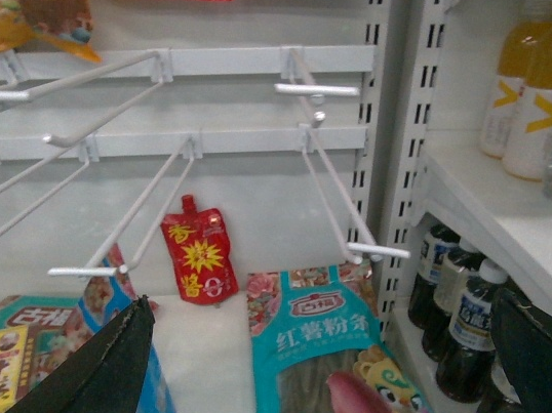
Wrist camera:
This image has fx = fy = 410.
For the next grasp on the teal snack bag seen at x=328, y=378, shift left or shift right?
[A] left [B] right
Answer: B
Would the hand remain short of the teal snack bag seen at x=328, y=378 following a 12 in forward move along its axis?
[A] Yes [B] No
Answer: B
